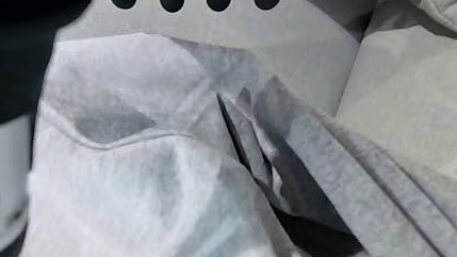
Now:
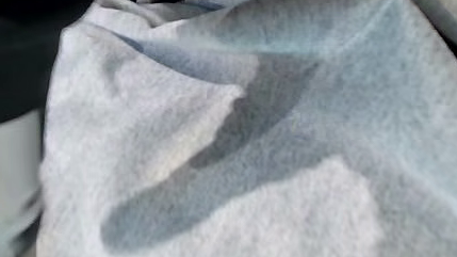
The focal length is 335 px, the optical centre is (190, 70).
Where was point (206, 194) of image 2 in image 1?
out of view
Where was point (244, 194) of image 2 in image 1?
out of view
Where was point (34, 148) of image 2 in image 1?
on the gripper
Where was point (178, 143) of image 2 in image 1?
out of view
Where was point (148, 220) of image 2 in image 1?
out of view
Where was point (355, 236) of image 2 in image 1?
out of view
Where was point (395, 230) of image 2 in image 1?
out of view
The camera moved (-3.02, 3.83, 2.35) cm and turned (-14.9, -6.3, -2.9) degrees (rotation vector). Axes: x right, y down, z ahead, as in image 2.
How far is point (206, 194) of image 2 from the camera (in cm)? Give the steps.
Same point in image 1: out of view, so can't triangulate
Estimated depth ≈ 10.9 cm
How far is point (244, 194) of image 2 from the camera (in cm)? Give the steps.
Same point in image 1: out of view, so can't triangulate
Estimated depth ≈ 10.9 cm
